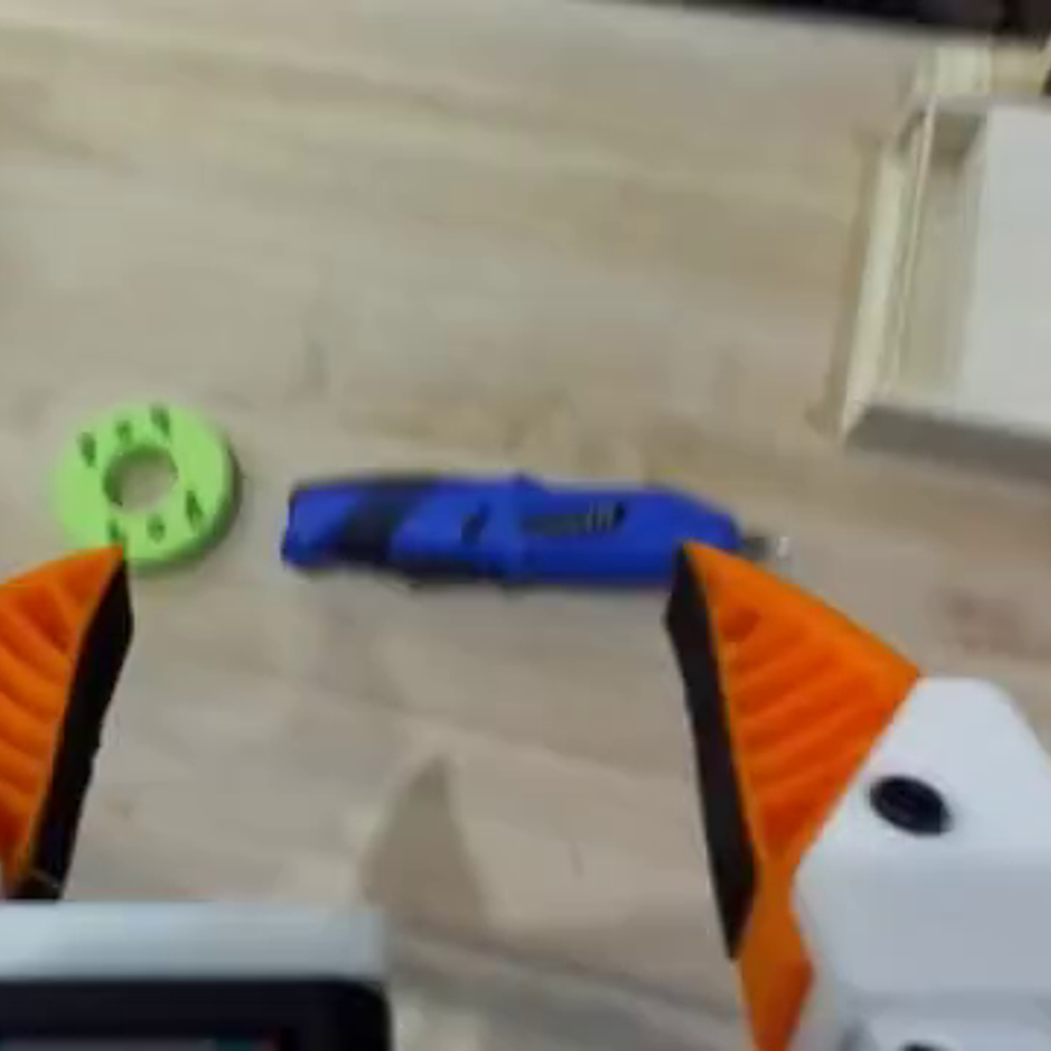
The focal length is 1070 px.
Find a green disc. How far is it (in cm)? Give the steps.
Location: (164, 529)
Edges: (54, 486), (235, 486)
Size in pixels = 235 - 54 = 181 px
Actual size ≈ 9.0 cm
Depth = focal length · actual size / size in pixels = 1070 · 9.0 / 181 = 53.2 cm
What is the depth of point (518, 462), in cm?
52.8
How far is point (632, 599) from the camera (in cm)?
49.7
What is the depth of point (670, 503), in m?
0.469
